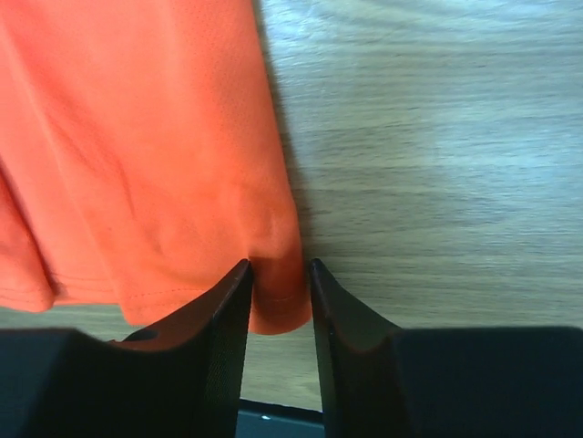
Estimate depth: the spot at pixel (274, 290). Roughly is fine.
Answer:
15 cm.
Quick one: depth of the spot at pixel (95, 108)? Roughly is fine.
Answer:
14 cm.
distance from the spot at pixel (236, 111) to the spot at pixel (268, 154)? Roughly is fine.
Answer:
2 cm.
